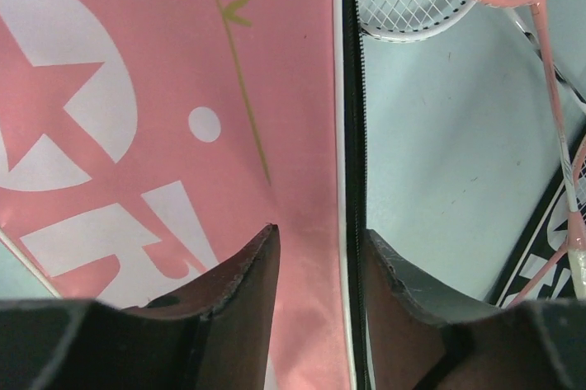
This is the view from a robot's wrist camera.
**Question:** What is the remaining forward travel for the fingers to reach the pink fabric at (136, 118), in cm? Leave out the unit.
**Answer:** 7.6

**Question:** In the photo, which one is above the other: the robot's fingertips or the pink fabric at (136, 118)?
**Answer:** the pink fabric at (136, 118)

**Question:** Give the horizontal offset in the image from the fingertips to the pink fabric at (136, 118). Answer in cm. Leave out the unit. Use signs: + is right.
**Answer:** -10.1

